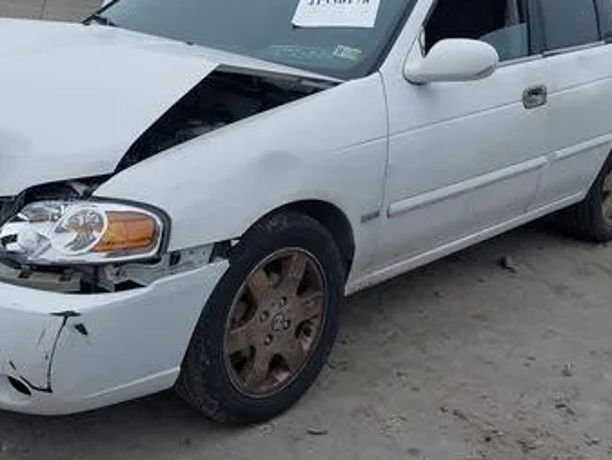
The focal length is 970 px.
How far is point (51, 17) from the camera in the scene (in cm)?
1460

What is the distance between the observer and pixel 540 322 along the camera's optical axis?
14.8 ft

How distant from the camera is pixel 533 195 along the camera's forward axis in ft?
15.3

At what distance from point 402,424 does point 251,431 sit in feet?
1.78

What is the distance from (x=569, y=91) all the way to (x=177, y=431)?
8.52 feet

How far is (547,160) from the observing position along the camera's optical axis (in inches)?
184

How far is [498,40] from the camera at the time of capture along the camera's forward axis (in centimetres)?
440

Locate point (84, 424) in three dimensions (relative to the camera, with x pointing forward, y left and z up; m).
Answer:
(3.24, 0.74, -0.65)

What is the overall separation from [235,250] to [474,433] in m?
1.12

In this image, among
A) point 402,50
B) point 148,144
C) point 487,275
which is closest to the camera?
point 148,144

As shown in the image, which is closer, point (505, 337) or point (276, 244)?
point (276, 244)

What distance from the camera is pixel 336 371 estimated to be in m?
3.80

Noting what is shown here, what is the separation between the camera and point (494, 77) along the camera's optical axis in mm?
4207

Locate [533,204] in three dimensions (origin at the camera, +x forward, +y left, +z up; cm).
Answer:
(474, -106, 12)

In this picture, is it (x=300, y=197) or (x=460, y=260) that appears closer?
(x=300, y=197)

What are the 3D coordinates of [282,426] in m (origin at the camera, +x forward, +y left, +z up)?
(3.37, 0.08, -0.66)

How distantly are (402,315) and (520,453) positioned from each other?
1107 millimetres

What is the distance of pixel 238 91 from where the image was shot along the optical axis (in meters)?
3.54

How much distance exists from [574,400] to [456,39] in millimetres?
1443

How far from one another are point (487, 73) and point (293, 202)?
1066mm

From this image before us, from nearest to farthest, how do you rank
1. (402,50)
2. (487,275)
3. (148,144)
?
(148,144) → (402,50) → (487,275)

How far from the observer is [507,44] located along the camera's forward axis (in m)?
4.44

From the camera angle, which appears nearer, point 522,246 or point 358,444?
point 358,444
